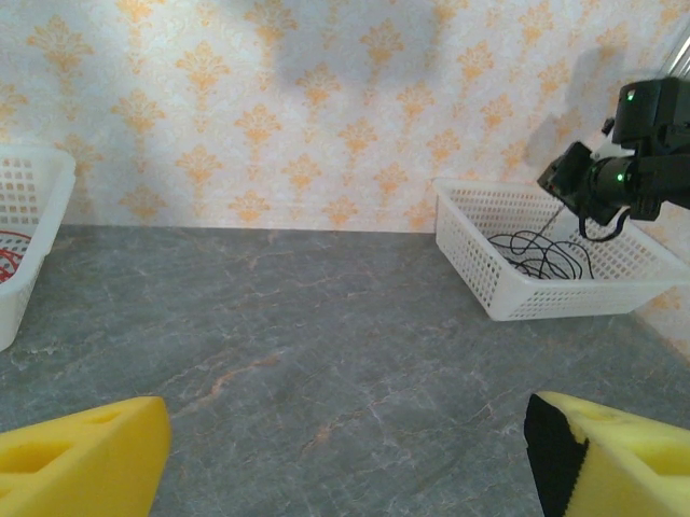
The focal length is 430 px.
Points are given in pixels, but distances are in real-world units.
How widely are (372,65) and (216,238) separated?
317 millimetres

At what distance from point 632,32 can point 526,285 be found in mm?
438

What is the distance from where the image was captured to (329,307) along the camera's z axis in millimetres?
543

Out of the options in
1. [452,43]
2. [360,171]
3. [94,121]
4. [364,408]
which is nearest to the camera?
[364,408]

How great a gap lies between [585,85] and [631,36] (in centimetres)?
8.3

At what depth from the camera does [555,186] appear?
539 mm

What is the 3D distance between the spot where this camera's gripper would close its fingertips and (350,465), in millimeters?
326

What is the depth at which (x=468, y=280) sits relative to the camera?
0.625m

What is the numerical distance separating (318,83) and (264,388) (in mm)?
377

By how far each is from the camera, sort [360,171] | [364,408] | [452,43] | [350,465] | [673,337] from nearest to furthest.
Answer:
[350,465], [364,408], [452,43], [360,171], [673,337]

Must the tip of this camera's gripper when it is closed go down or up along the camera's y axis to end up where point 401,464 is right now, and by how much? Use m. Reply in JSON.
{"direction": "down", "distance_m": 0.157}

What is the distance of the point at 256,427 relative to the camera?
0.391 metres

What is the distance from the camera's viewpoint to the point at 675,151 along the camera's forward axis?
1.345 ft

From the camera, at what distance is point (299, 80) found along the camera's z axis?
0.533m

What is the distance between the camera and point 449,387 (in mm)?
481

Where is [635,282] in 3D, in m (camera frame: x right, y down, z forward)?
(0.391, 0.031, 0.556)

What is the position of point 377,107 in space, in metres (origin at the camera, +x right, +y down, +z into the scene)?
(0.053, -0.211, 0.585)

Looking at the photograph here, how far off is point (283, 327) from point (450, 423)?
0.211 metres

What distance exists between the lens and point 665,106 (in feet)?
1.346

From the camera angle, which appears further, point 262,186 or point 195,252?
point 262,186

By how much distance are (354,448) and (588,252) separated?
23.55 inches

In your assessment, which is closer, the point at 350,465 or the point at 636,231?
the point at 350,465

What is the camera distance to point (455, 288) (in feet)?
2.089

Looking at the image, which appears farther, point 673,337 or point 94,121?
point 673,337

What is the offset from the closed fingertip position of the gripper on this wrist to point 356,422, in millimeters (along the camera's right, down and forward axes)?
(15, 127, 325)

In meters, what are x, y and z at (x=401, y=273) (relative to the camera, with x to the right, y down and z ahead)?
(0.093, 0.020, 0.637)

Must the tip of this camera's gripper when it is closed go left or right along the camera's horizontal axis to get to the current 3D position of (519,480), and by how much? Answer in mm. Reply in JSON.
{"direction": "right", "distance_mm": 172}
